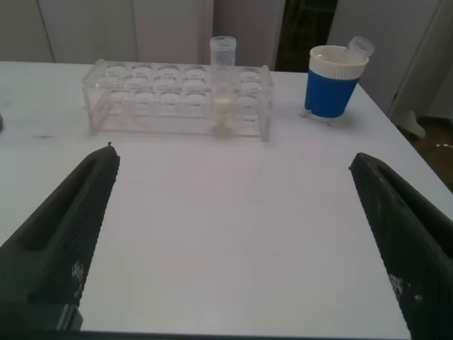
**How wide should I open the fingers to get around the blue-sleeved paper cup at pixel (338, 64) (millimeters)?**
63mm

